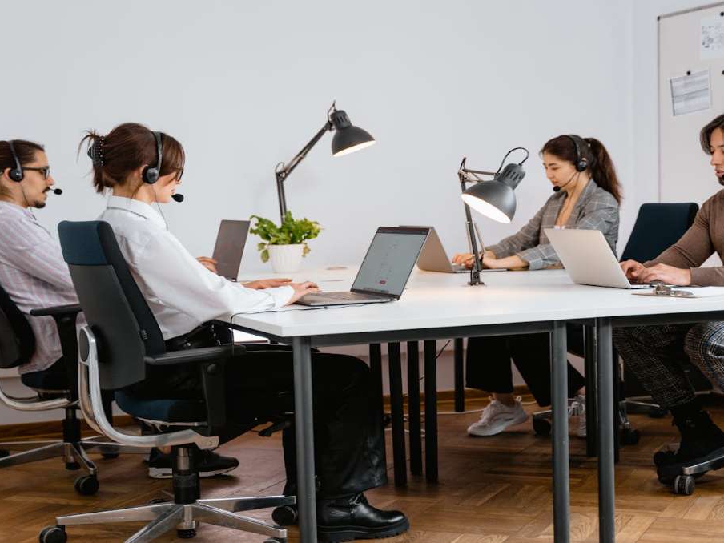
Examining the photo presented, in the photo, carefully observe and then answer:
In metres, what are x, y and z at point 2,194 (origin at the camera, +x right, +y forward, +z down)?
(-1.34, 3.70, -0.29)

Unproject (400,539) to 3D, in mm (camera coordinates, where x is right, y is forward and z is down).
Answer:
(109, 2732, 751)

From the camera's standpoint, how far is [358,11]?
15.8 ft

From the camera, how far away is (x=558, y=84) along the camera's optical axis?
5119mm

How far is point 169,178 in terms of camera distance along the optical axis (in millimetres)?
2663

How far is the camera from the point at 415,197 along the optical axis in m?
4.97

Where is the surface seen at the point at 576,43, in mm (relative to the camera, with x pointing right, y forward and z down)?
(1131, 5112, -1203)

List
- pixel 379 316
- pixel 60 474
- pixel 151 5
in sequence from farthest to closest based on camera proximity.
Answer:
pixel 151 5
pixel 60 474
pixel 379 316

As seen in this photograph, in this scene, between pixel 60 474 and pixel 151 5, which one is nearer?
pixel 60 474

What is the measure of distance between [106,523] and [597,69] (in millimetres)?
3477

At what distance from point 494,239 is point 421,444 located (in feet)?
5.41

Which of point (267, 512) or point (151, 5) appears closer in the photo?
point (267, 512)

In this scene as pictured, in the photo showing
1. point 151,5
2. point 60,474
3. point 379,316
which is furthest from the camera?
point 151,5

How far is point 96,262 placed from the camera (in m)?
2.36

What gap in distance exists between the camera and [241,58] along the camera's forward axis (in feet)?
15.3

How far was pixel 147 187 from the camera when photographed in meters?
2.61

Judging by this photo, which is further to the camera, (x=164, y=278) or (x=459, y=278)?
(x=459, y=278)

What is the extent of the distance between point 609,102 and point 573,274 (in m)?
2.34

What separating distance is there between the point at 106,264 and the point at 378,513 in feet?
3.40

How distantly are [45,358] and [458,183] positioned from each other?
2.38 metres

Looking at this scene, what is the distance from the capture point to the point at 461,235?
16.6ft

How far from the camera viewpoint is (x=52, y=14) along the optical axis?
14.4ft

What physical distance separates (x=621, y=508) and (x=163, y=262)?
158 centimetres
